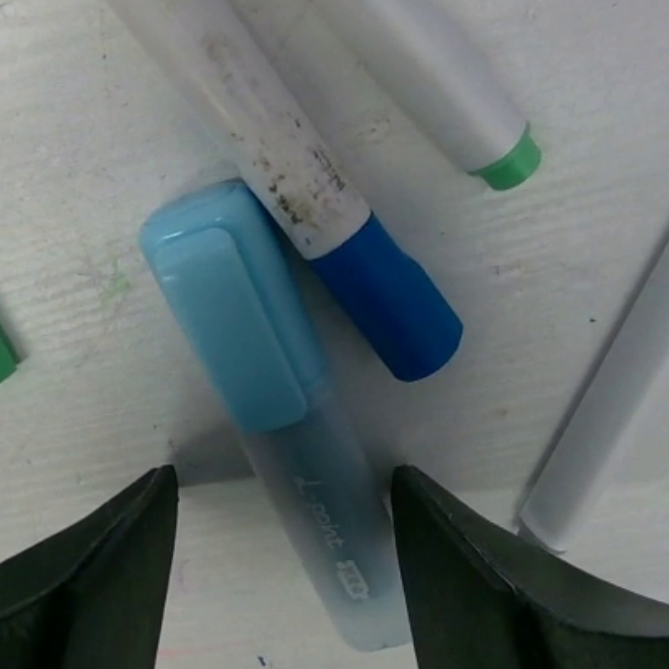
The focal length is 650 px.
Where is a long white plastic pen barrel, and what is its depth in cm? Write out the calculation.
Position in the image: (412, 46)
Edges: (382, 85), (455, 24)
Span in pixels = sqrt((455 - 382)**2 + (85 - 24)**2) = 95 px
True span ~ 1.4 cm
Depth = focal length * true span / span in pixels = 650 * 1.4 / 95 = 9.6 cm
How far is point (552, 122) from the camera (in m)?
0.11
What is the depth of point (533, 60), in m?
0.11
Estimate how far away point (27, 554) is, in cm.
9.4
